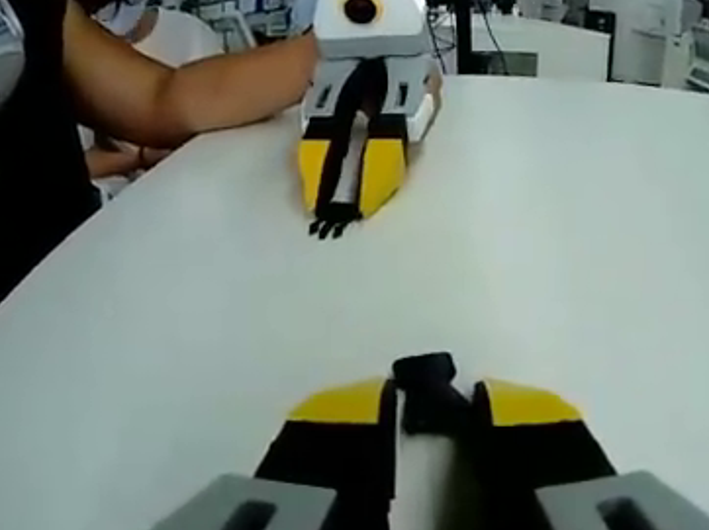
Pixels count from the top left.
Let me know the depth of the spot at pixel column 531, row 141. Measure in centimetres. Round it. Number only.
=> 33
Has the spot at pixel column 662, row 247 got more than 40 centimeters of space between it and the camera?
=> nope
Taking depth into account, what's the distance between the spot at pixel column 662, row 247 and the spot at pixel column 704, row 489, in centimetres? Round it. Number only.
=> 15
